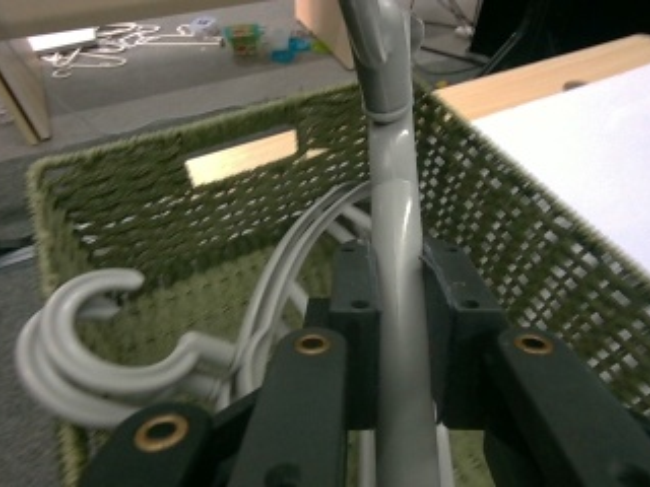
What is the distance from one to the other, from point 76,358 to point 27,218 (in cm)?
138.2

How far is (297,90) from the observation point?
5.754 feet

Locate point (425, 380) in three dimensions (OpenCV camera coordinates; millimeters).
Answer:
(21, 28, 89)

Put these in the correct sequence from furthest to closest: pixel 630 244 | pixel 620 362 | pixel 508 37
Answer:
pixel 508 37, pixel 630 244, pixel 620 362

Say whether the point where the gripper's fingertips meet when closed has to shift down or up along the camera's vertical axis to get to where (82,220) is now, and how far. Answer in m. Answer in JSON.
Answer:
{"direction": "up", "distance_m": 0.022}

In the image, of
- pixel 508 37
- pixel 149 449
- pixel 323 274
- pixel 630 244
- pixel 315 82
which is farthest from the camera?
pixel 315 82

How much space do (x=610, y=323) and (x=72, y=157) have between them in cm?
31.3

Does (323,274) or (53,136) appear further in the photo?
(53,136)

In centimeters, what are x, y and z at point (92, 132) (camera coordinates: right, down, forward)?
(-80.0, -38.3, 158.2)

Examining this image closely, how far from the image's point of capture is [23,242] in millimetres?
1241

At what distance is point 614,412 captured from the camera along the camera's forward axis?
0.053 meters

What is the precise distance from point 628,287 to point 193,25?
2.253m

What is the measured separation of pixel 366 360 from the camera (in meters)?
0.080

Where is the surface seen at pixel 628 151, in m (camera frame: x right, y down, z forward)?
(0.333, -0.102, 0.456)

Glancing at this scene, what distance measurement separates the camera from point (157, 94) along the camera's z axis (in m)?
1.735

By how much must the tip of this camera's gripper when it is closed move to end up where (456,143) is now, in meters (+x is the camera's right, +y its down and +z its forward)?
(0.071, -0.076, 0.182)

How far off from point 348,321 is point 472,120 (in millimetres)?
472

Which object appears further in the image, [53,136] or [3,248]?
[53,136]

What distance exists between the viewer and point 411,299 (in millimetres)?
99

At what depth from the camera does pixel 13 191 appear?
1.393m

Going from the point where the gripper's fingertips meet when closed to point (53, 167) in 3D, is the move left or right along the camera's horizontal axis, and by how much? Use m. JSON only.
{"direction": "left", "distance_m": 0.171}

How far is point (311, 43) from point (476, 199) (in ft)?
6.221

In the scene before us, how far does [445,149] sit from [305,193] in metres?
0.120

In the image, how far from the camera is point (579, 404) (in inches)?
2.17

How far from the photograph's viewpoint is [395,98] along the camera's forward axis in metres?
0.125

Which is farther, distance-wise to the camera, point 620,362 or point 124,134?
point 124,134

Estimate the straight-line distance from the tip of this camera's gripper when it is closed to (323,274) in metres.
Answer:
0.232
